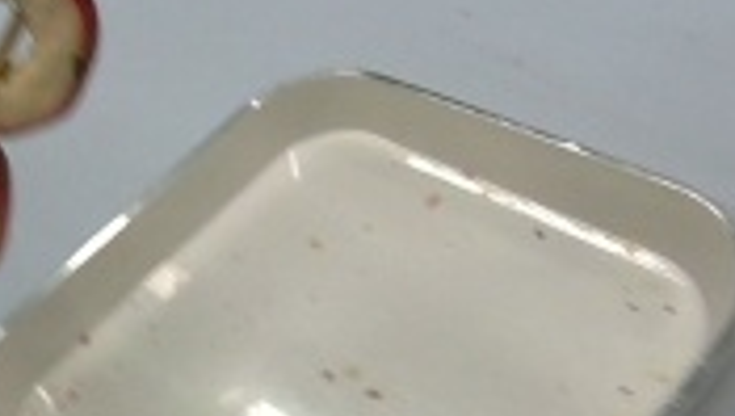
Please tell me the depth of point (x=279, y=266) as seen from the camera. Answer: 0.245m
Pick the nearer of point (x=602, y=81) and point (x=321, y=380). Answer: point (x=321, y=380)
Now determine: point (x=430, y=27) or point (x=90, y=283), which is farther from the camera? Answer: point (x=430, y=27)
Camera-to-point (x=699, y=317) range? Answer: 0.202m
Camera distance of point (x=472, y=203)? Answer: 0.242m
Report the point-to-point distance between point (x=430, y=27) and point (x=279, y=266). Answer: 0.105m
